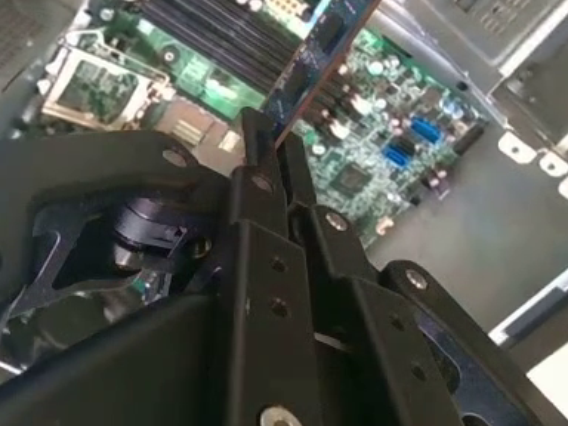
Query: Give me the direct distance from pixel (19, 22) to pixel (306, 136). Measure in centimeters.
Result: 18.5 cm.
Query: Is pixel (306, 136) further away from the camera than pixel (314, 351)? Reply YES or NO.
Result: YES.
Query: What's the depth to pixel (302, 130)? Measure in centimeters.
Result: 38.0 cm.
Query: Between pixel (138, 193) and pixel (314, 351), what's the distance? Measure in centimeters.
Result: 4.5 cm.
